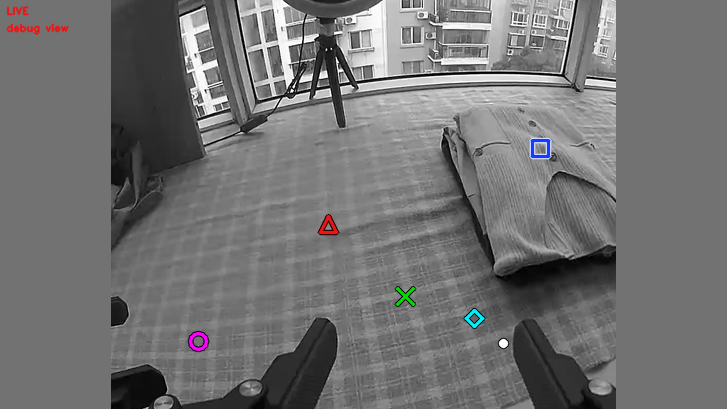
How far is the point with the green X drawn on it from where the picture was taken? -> 35.6 centimeters
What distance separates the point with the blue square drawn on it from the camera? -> 40.8 centimeters
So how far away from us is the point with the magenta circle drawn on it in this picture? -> 33.9 centimeters
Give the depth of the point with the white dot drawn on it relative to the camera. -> 29.4 centimeters
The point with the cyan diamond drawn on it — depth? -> 32.2 centimeters
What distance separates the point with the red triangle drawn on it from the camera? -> 45.4 centimeters
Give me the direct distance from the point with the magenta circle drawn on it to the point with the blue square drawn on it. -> 52.3 centimeters
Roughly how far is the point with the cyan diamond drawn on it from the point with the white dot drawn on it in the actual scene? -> 4.4 centimeters
